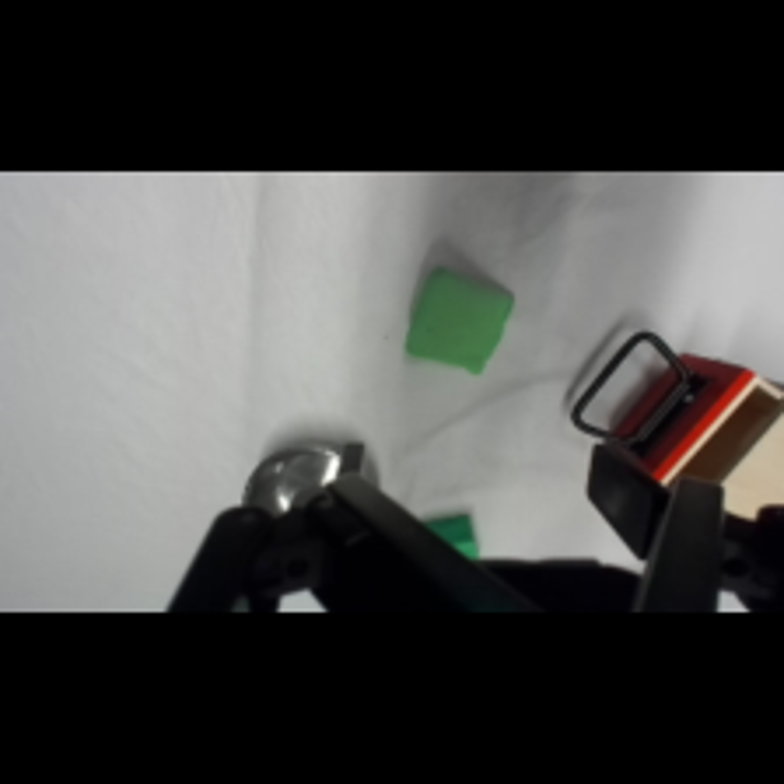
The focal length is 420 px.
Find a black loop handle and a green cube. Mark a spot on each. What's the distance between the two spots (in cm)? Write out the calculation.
Black loop handle: pixel (684, 372), depth: about 38.7 cm
Green cube: pixel (460, 323), depth: about 38.4 cm
Difference in the image plane: about 21.0 cm
Depth difference = 38.7 - 38.4 = 0.3 cm
Straight-line distance = sqrt(difference in the image plane^2 + depth difference^2) = sqrt(21.0^2 + 0.3^2) = 21.0 cm
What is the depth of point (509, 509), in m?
0.474
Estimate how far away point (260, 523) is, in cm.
10.0
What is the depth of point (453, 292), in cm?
36.6
